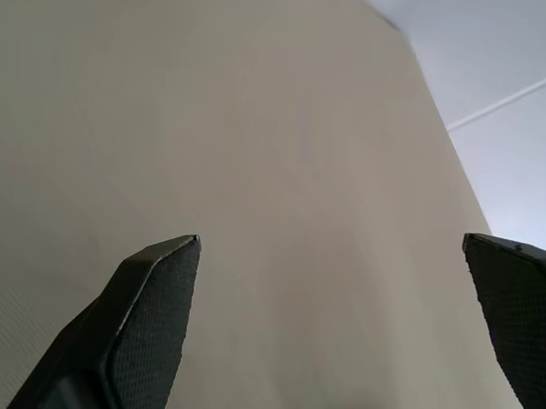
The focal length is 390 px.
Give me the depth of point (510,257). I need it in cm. 7.9 cm.
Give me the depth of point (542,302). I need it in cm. 6.8 cm.
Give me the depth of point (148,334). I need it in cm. 7.0 cm.
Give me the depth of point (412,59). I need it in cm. 67.8 cm.
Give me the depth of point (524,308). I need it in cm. 7.3 cm.
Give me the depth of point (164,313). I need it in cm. 7.8 cm.
